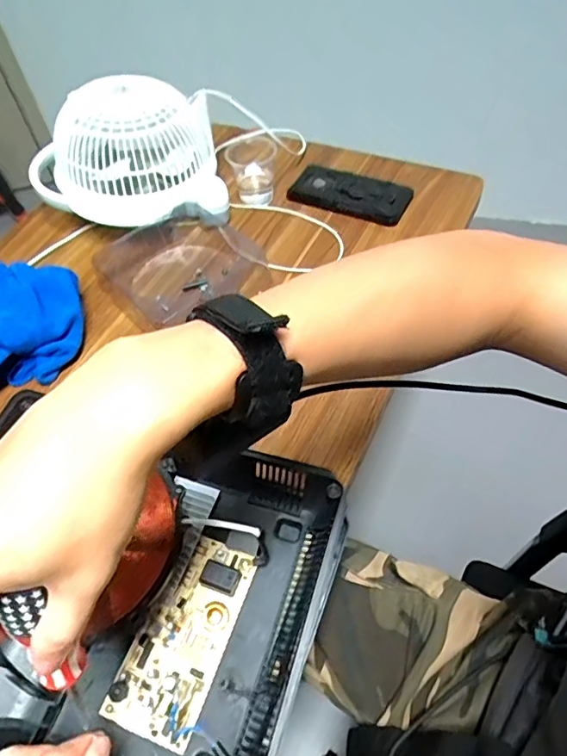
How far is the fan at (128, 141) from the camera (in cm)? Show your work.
Edge pixels: (29, 181), (224, 183)
Physical span ≈ 26.9 cm
Span in pixels = √((224 - 29)² + (183 - 181)²) = 195 px
Focal length ≈ 530 px
Distance from the camera = focal length × physical span / span in pixels = 530 × 26.9 / 195 = 73.1 cm
